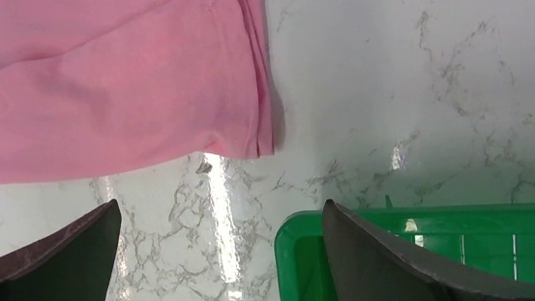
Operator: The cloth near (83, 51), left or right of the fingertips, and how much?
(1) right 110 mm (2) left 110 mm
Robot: (2) left 110 mm
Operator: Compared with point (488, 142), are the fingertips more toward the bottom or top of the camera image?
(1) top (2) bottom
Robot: (2) bottom
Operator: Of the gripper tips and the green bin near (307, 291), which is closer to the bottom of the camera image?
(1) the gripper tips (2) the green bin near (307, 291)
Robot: (2) the green bin near (307, 291)
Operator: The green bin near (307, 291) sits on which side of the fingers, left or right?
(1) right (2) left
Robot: (1) right
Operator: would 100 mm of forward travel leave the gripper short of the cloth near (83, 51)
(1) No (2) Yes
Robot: (2) Yes
